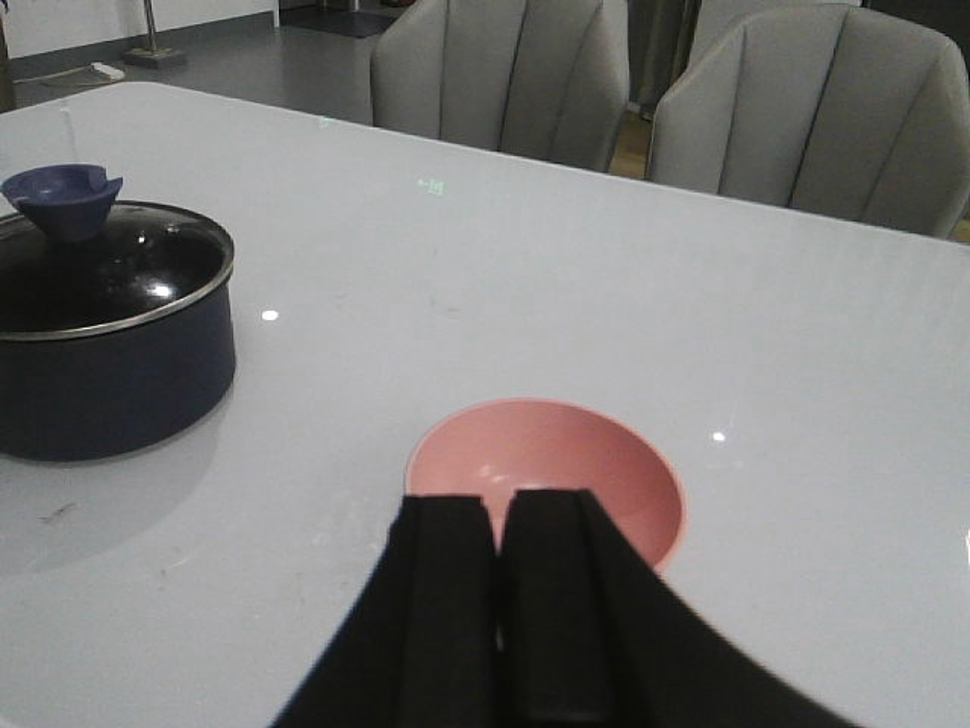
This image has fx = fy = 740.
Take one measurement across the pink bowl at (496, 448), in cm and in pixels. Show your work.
Actual size ≈ 13.1 cm
Opposite edges: (414, 451), (682, 497)
Size in pixels = √((682 − 414)² + (497 − 451)²) = 272 px
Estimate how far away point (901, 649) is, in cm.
36.1
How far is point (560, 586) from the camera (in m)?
0.086
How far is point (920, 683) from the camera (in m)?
0.346
